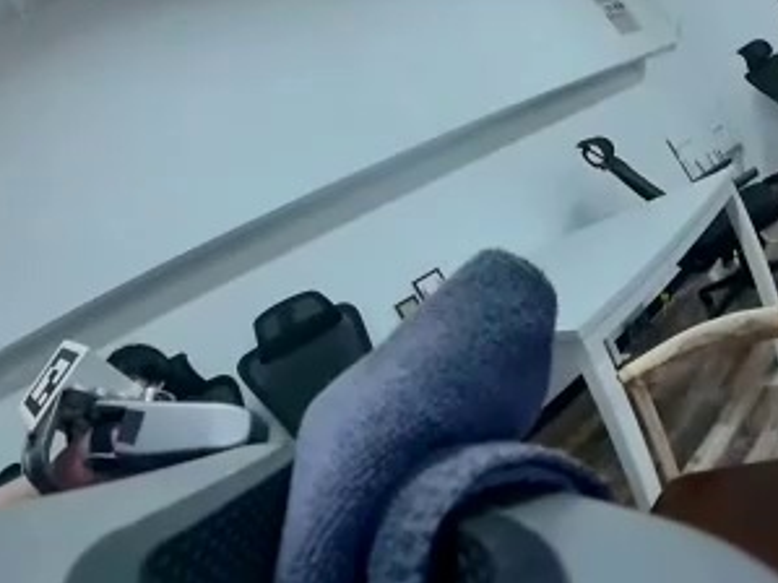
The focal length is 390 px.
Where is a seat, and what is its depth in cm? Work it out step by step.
Position in the image: (310, 337)
Endpoints: (257, 397), (337, 305)
Size in the image = √((337 - 257)² + (397 - 305)²) = 122 px
Physical size ≈ 45.8 cm
Depth = focal length × physical size / size in the image = 390 × 45.8 / 122 = 146.4 cm
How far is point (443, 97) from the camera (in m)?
1.809
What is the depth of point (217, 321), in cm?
152.4
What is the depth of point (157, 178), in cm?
145.3
